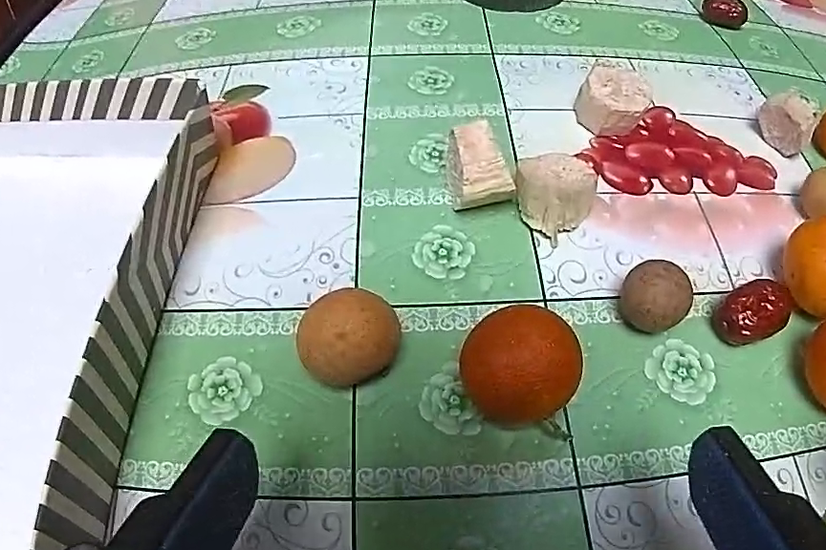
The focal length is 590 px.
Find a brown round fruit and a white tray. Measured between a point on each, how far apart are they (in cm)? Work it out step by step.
Brown round fruit: pixel (348, 331), depth ≈ 14.8 cm
White tray: pixel (30, 180), depth ≈ 19.4 cm
Offset across the image ≈ 16.2 cm
Depth offset = 19.4 - 14.8 = 4.6 cm
Distance = √(offset across the image² + depth offset²) = √(16.2² + 4.6²) = 16.8 cm
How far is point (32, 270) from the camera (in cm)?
16.9
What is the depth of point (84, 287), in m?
0.168
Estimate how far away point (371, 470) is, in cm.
14.5
